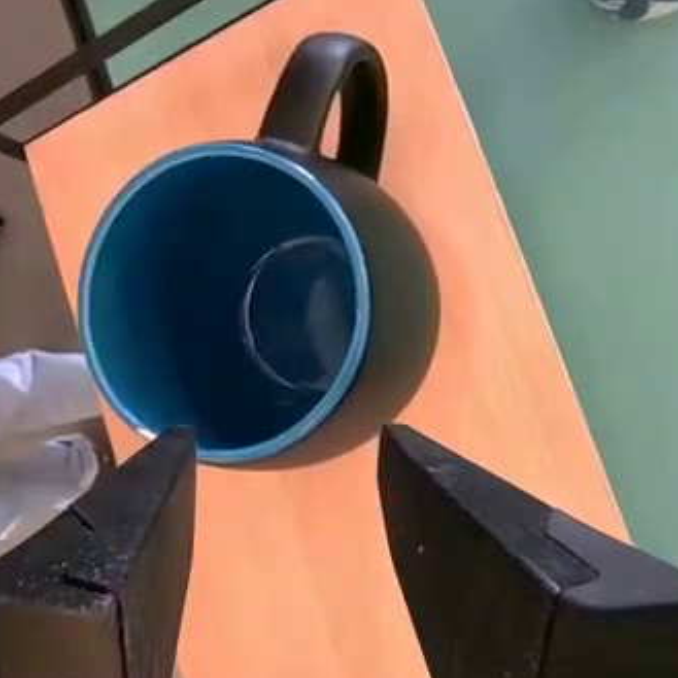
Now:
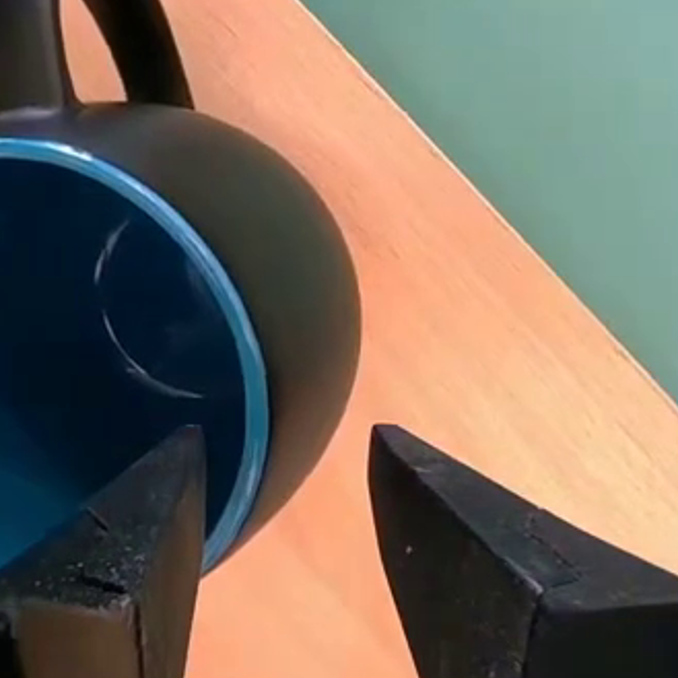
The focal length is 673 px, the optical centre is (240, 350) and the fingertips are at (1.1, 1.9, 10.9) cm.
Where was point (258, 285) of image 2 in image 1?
[384, 309]
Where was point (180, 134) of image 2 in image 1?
[371, 195]
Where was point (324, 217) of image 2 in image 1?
[434, 287]
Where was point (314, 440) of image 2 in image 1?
[363, 425]
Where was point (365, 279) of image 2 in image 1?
[442, 338]
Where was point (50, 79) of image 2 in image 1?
[312, 130]
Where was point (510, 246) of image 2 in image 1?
[550, 361]
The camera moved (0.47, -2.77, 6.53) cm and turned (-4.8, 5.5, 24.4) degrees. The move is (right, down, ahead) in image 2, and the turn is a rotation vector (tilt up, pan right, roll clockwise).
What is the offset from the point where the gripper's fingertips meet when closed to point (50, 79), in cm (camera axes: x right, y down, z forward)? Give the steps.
Match in image 1: (312, 130)
Lens distortion: small
Without the rotation = (312, 130) rotated by (4.8, -5.5, -24.4) degrees = (138, 70)
Disparity in x = 138 − 50 = 88 px
Pixels from centre = 138 − 240 = -102 px
Depth = (focal length × move right − pixels from centre × move ahead) / disparity = (673 × 0.47 − (-102) × 6.53) / 88 = (316.31 − (-666.06)) / 88 = 982.37 / 88 = 11.2 cm
Right of the camera = (x − centre x) × depth / focal length = (50 − 240) × 11.2 / 673 = -3.2 cm
Down from the camera = (y − centre y) × depth / focal length = (79 − 350) × 11.2 / 673 = -4.5 cm
Offset = (right, down, depth) − fingertips = (-3.2, -4.5, 11.2) − (1.1, 1.9, 10.9) = (-4.3, -6.4, 0.3) cm
If I closed now, would that point be between the fingertips? no
